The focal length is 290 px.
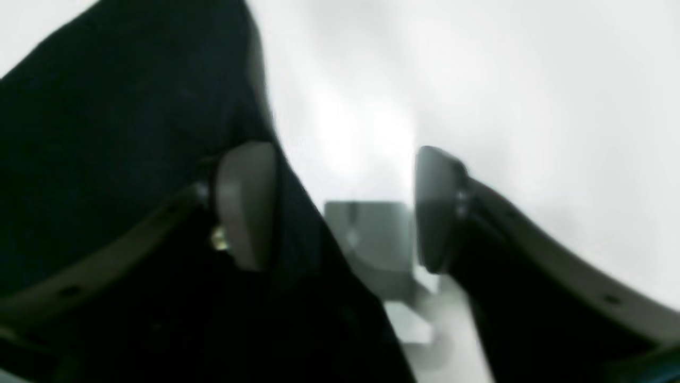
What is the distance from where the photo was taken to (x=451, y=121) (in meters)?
0.113

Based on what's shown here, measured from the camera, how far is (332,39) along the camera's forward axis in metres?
0.114

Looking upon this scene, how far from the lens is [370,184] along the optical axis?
11.7 cm

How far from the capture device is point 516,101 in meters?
0.113

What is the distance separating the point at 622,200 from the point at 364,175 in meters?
0.101

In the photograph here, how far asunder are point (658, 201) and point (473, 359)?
0.316 feet

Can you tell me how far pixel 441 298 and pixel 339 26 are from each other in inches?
4.58

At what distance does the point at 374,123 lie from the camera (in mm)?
114

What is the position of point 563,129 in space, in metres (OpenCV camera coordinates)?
(0.087, -0.024, 0.113)

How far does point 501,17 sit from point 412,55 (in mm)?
39

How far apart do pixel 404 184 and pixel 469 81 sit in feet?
0.154

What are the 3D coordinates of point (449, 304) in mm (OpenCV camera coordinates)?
(45, 46, 119)

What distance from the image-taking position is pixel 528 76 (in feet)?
0.369

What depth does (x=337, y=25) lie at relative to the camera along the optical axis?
0.374 ft

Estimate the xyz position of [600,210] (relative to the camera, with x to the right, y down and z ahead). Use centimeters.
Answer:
(10.2, 0.7, 11.3)

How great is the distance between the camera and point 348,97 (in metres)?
0.114

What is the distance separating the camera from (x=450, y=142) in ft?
0.374
